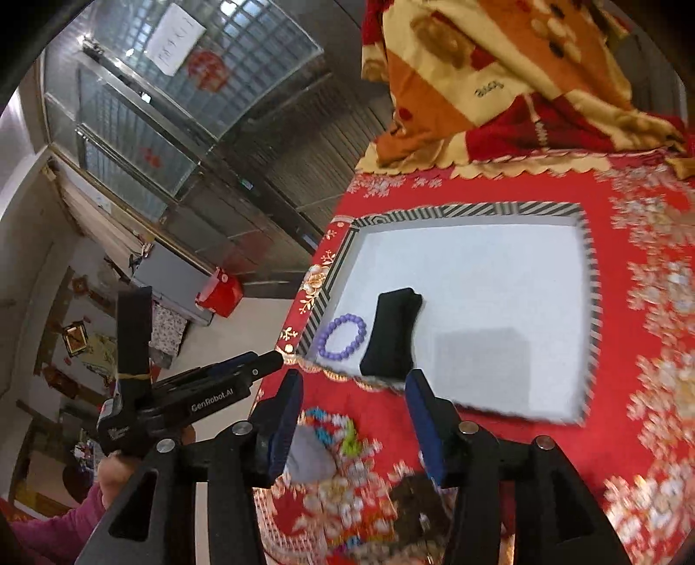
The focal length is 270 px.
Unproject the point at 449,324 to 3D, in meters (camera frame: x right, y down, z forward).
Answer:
(0.106, 0.017, 0.275)

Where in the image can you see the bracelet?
(342, 337)

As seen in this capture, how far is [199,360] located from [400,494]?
2747 millimetres

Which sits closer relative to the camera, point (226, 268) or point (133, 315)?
point (133, 315)

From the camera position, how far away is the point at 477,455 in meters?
0.06

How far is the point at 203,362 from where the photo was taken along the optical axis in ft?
7.63

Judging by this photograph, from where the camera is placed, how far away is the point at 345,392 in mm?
313

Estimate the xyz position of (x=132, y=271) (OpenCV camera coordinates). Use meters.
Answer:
(-2.208, -0.370, 2.030)

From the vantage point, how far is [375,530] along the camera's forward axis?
0.21 m

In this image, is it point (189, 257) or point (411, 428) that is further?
point (189, 257)

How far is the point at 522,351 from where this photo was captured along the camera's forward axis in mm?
214

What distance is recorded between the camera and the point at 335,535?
0.22 m

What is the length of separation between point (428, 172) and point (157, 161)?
55.20 inches

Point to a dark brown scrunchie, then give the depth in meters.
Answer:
[417,496], 0.191 meters

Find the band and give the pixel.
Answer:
(391, 333)

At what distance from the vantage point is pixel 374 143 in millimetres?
527

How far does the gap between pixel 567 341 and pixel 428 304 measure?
6.39 inches

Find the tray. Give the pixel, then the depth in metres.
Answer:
(500, 278), 0.260 metres

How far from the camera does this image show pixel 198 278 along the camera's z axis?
2.48 metres

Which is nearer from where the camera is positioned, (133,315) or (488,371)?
(133,315)

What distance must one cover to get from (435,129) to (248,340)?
1.97 metres
